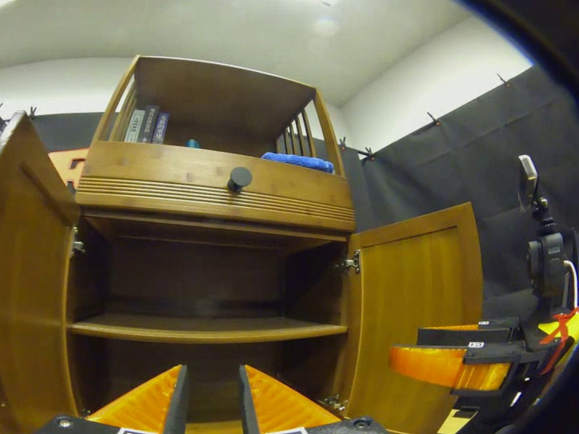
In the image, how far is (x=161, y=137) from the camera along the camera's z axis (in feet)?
1.953

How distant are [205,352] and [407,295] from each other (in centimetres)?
60.5

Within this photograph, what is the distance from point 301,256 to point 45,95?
1941mm

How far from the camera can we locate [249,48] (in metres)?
1.496

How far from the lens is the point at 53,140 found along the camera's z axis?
69.8cm

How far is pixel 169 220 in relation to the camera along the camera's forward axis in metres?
0.385

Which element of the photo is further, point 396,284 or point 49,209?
point 396,284

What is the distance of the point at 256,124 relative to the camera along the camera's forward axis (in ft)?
2.940

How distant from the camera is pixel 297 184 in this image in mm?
510

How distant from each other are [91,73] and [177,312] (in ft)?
6.280

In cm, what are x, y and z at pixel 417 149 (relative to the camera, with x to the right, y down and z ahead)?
(74.8, -43.5, 129.3)

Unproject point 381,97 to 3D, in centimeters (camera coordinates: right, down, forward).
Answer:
(78.8, -105.4, 174.5)

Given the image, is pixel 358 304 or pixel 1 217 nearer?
pixel 1 217

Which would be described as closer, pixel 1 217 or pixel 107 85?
pixel 1 217

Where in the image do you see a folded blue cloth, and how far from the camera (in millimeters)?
(298,161), 565 millimeters

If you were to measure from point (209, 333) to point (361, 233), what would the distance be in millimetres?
352

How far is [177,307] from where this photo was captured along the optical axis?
62.1cm

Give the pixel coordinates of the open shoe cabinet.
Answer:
(212,189)

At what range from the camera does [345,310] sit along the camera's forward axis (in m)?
0.496
